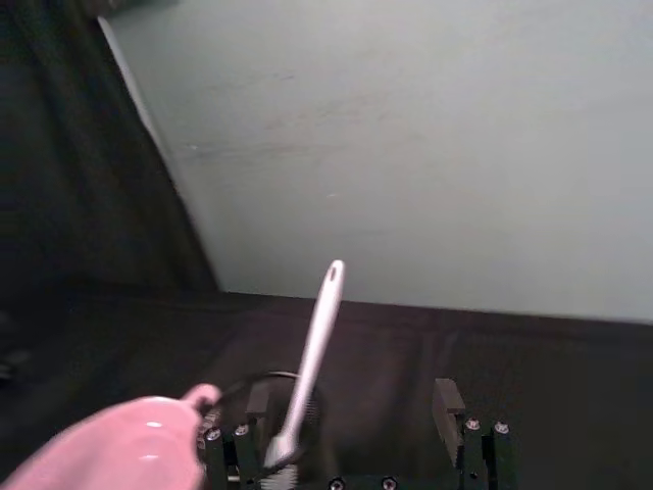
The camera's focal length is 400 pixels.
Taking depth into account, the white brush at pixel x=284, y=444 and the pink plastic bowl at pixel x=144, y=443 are six inches apart.
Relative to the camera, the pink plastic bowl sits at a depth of fourteen inches.
